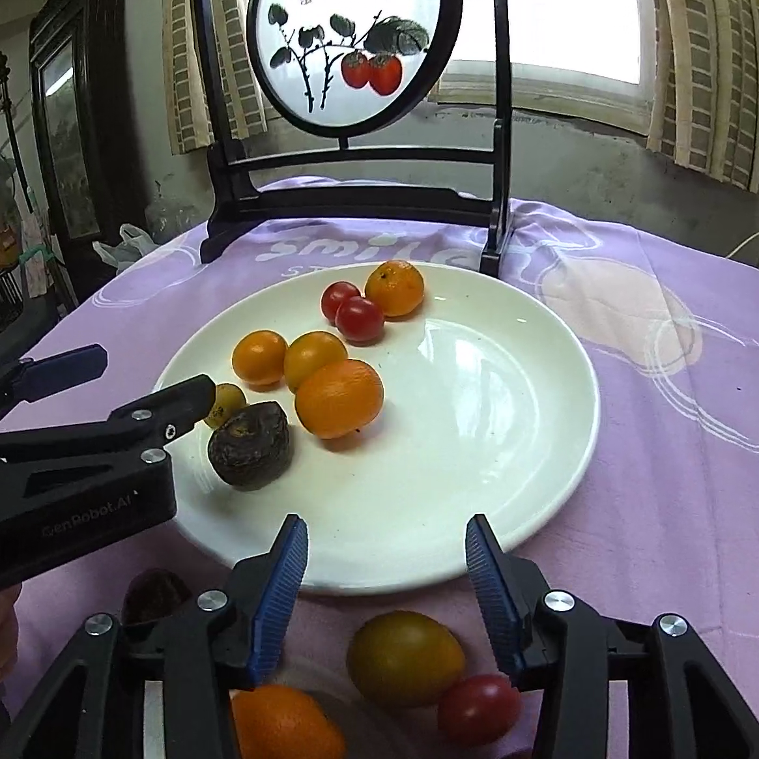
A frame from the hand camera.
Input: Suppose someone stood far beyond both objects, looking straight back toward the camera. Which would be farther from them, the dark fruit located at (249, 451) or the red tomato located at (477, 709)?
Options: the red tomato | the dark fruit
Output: the red tomato
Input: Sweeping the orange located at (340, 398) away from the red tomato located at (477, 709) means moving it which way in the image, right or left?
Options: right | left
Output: left
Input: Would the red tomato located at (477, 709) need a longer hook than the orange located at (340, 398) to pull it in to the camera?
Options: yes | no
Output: no
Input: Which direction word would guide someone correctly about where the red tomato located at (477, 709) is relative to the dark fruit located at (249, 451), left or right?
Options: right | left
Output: right
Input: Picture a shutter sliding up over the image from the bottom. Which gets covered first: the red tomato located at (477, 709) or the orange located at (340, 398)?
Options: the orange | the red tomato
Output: the red tomato
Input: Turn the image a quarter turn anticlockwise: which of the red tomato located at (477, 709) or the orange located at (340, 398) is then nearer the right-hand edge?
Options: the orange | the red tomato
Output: the red tomato
